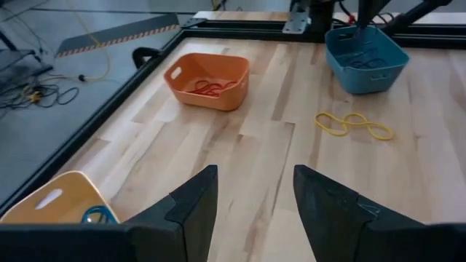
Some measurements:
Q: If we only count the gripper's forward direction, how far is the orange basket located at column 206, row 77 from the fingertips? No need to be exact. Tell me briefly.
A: 42 cm from the fingertips.
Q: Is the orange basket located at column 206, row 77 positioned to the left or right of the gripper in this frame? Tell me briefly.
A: Left for the orange basket located at column 206, row 77.
